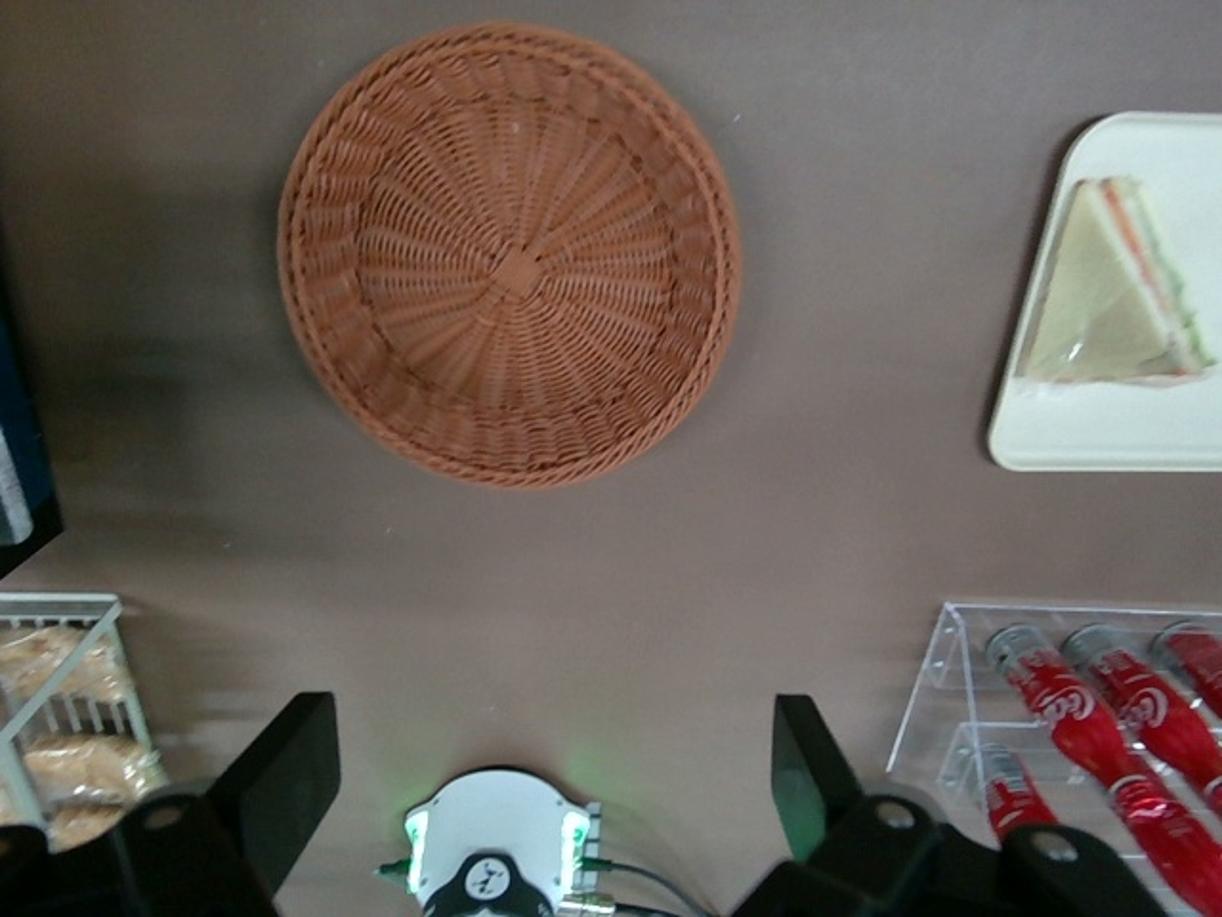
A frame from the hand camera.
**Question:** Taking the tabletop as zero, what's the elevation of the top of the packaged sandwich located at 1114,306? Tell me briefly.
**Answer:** It reaches 0.026 m.

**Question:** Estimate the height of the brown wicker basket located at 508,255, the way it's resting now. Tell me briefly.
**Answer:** Its top is 0.058 m up.

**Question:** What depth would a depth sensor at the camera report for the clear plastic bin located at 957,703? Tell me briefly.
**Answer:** 0.733 m from the camera.

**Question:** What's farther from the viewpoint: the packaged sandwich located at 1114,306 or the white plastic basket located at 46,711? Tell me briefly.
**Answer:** That's the white plastic basket.

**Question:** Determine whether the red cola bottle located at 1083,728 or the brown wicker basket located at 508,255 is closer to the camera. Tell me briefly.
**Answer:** The brown wicker basket is in front.

